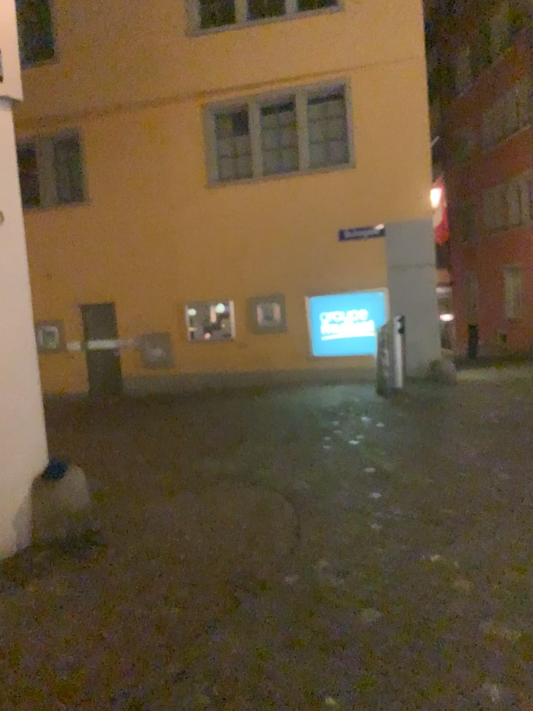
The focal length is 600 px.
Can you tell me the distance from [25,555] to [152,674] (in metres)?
1.65

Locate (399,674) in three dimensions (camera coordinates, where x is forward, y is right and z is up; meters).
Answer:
(2.44, 0.55, -1.33)

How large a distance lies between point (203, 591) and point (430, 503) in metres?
1.90

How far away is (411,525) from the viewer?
13.2 ft

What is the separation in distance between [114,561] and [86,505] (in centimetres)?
61

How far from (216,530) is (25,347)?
1820 millimetres

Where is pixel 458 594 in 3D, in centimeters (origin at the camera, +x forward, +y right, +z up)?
(304, 98, -125)

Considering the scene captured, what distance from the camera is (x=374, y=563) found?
11.4ft

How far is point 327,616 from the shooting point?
294cm

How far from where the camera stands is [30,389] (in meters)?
4.11

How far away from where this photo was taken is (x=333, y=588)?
10.6ft

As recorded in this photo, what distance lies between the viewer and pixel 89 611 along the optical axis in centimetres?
319

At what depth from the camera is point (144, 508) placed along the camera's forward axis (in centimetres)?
466

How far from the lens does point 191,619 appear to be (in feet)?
9.98

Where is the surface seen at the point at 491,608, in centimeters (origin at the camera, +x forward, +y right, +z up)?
(289, 109, -125)

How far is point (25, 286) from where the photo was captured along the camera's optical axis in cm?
405
